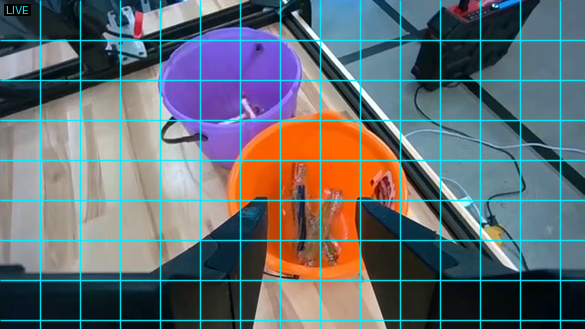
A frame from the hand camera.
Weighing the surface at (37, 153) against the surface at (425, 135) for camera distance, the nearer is the surface at (37, 153).
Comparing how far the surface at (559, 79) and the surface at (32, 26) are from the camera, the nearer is the surface at (32, 26).
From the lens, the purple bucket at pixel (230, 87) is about 47.2 centimetres away.
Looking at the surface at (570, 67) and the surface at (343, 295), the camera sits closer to the surface at (343, 295).
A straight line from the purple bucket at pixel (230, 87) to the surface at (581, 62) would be 215.6 centimetres long.
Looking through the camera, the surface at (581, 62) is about 166.6 centimetres away.
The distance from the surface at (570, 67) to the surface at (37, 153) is 236.0 centimetres.
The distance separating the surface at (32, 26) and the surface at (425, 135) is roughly 147.2 centimetres.
